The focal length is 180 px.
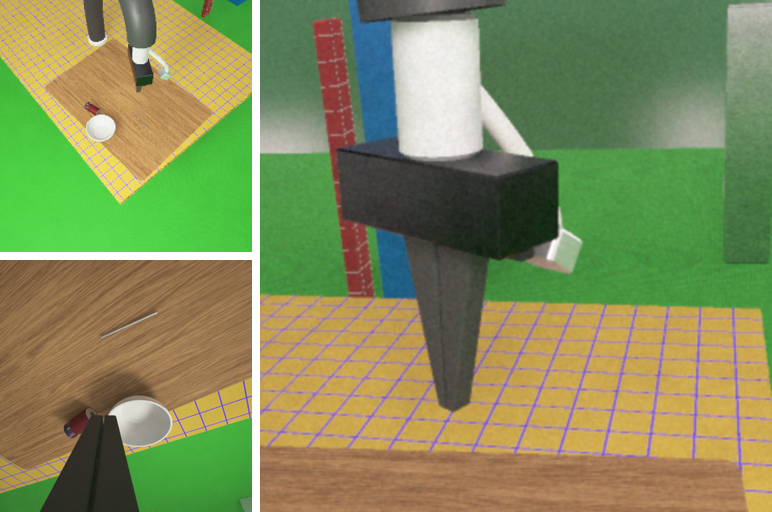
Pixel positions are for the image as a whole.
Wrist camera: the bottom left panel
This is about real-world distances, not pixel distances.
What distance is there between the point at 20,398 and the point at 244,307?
1.241ft

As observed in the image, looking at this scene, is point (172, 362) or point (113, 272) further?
point (172, 362)

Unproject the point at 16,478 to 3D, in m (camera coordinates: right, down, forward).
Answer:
(-0.297, 0.251, 0.486)

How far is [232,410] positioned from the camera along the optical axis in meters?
0.336

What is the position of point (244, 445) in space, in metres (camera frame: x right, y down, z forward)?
(0.890, 0.446, 1.344)

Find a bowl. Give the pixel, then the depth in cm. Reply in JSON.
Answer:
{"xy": [141, 420], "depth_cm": 34.8}

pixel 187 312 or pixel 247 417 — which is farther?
pixel 247 417

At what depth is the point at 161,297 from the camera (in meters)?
0.229

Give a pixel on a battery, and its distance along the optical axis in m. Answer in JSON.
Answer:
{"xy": [78, 422], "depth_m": 0.317}

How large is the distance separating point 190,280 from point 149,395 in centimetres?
17.8

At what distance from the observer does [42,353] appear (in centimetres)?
27.5

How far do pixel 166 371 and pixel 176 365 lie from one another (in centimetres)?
1.8

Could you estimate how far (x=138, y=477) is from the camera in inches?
63.74

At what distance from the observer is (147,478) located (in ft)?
5.319

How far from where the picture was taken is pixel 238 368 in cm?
28.5

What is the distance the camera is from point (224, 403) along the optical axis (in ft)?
1.068

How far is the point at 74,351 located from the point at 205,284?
0.646ft

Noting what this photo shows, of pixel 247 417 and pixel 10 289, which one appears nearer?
pixel 10 289

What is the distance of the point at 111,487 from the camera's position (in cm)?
6.3
